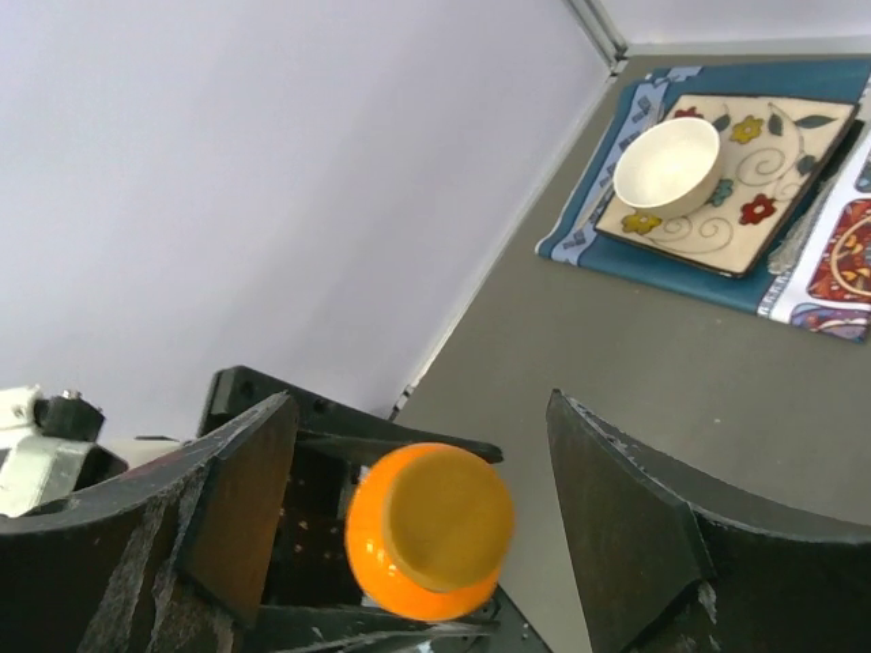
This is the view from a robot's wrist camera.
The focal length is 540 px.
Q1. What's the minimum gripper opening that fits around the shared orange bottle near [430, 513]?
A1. roughly 5.7 cm

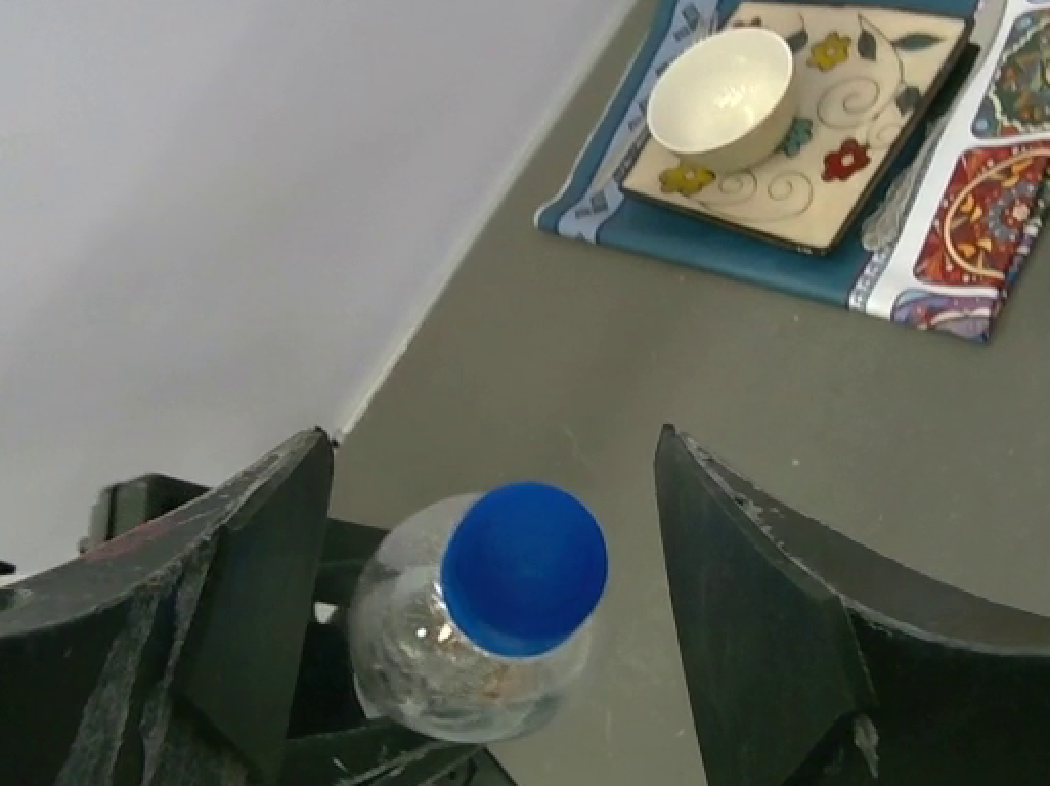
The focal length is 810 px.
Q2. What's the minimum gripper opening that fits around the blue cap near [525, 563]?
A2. roughly 3.0 cm

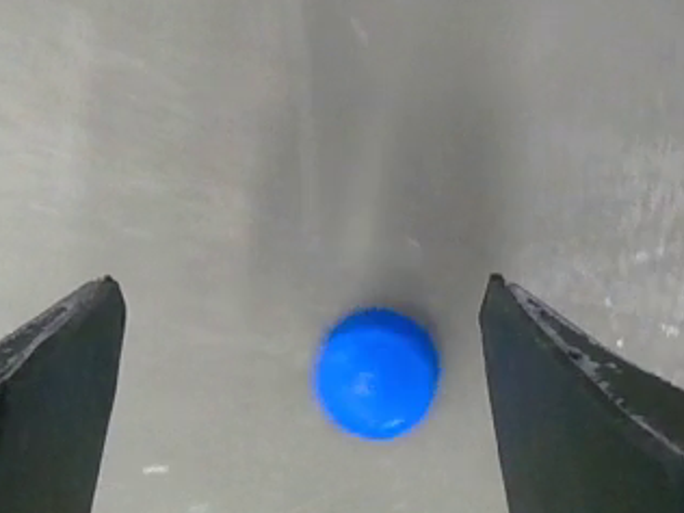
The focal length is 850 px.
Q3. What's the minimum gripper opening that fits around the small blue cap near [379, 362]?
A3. roughly 3.0 cm

